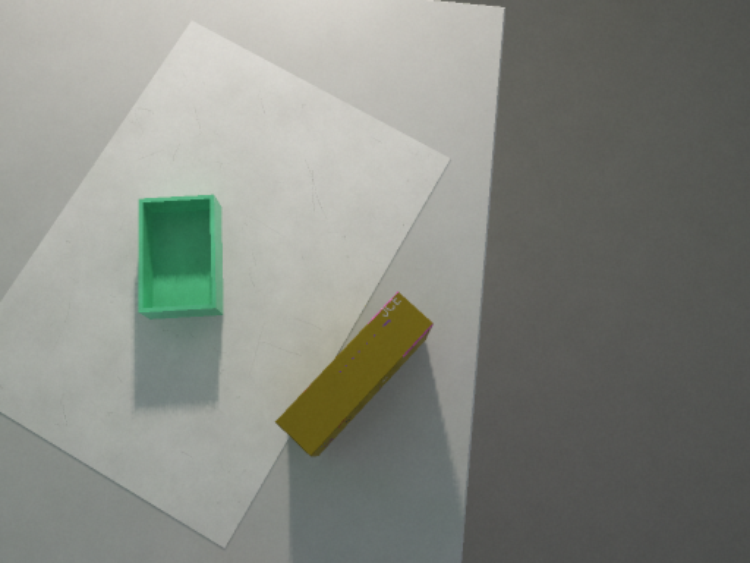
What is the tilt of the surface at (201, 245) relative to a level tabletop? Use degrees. About 0 deg
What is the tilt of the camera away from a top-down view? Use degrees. About 12 deg
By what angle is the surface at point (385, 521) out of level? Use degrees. About 0 deg
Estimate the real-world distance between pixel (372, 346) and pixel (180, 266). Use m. About 0.219 meters
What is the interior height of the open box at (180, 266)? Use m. About 0.033 meters
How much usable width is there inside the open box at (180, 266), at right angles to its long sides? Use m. About 0.061 meters
